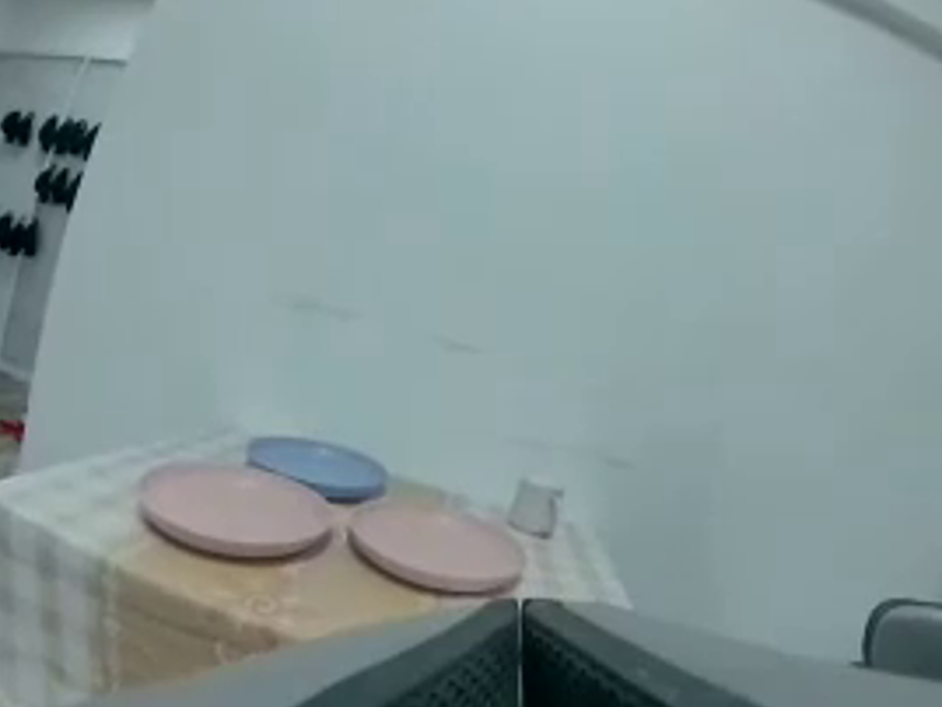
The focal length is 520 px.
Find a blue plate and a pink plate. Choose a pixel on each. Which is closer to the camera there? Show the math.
Blue plate: at (337, 470), depth ≈ 90.9 cm
Pink plate: at (432, 547), depth ≈ 67.6 cm
Comparison: 67.6 < 90.9
Closer to the camera: pink plate
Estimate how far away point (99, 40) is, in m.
3.100
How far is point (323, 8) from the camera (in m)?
1.050
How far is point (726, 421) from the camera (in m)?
1.042
